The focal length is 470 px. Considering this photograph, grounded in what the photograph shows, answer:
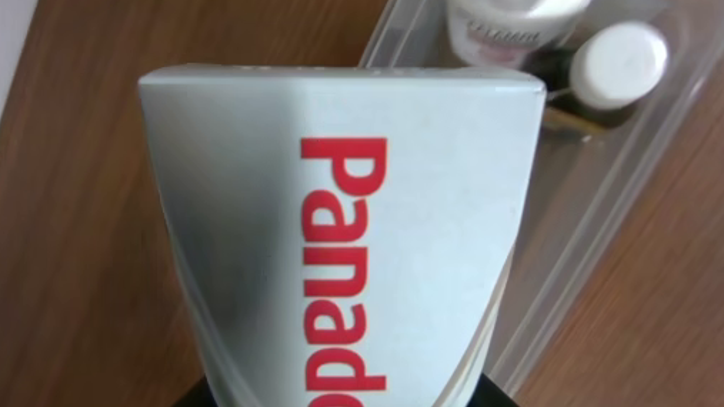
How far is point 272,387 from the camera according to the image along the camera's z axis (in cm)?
6.8

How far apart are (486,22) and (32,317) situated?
1.465 ft

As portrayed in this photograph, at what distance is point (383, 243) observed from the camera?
0.063m

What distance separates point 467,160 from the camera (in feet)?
0.200

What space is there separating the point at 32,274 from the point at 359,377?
449 millimetres

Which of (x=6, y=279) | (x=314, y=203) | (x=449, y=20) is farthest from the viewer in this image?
(x=6, y=279)

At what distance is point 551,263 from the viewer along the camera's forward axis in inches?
11.81

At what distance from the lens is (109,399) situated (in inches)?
15.42

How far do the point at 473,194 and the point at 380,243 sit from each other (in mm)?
14

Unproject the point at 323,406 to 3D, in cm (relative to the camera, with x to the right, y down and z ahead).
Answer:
(-0.6, 3.1, 6.9)

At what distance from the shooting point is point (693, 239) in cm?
28.1

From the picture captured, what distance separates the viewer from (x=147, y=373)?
380 mm

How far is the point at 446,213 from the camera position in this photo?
63 millimetres

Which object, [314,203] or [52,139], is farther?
[52,139]

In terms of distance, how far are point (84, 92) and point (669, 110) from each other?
1.391 feet

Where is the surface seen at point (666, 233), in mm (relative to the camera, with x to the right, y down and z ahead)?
(184, 18, 284)

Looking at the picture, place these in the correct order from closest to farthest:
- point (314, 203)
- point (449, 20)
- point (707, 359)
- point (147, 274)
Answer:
point (314, 203) < point (449, 20) < point (707, 359) < point (147, 274)

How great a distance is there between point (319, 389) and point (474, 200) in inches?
1.42

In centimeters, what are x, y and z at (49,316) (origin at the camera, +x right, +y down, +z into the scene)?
(-28.1, 10.1, 40.2)

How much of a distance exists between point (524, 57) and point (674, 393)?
0.227 meters

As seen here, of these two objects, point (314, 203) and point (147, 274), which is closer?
point (314, 203)

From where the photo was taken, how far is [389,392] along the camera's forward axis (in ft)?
0.228

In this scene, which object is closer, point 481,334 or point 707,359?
point 481,334
